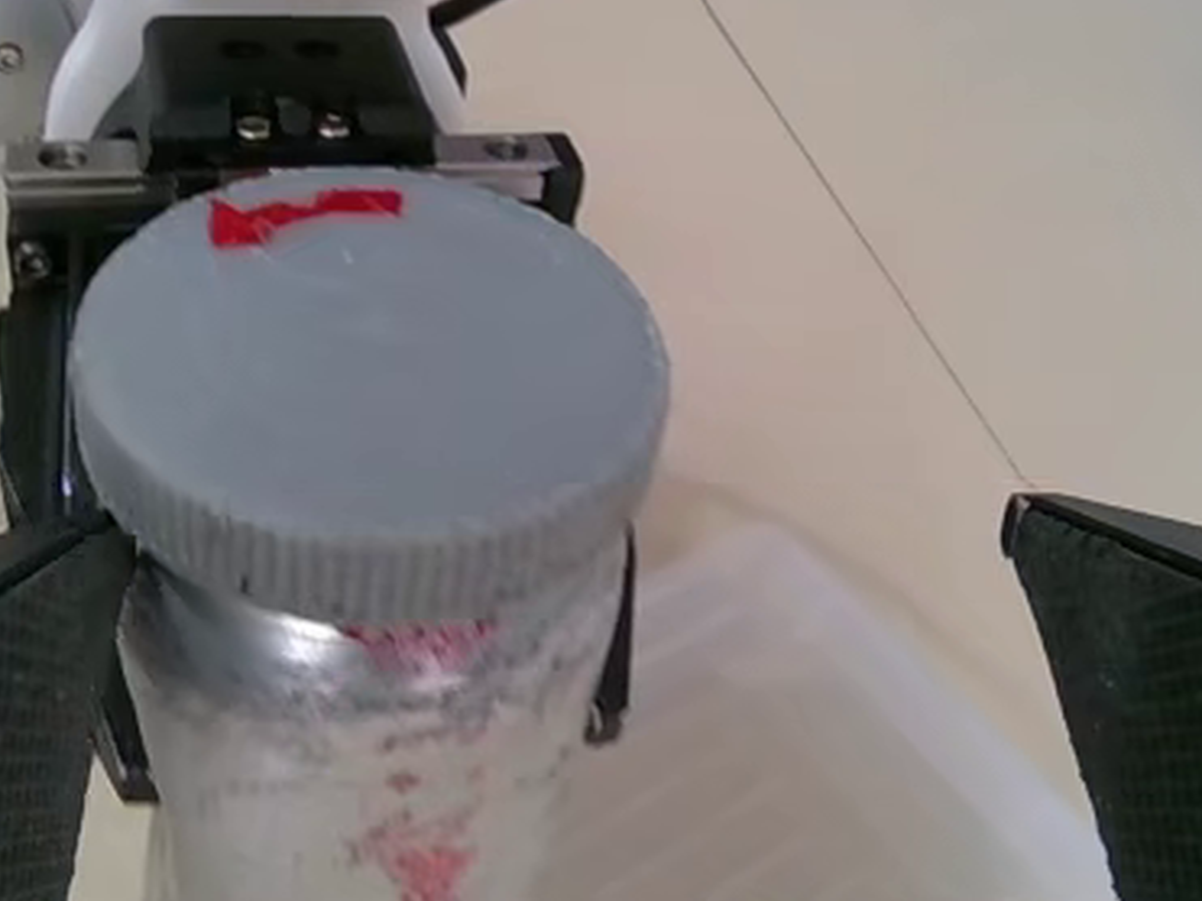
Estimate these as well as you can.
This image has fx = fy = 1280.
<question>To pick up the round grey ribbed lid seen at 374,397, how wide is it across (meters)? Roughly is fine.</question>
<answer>0.05</answer>
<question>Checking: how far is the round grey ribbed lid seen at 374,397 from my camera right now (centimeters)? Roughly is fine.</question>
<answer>10</answer>
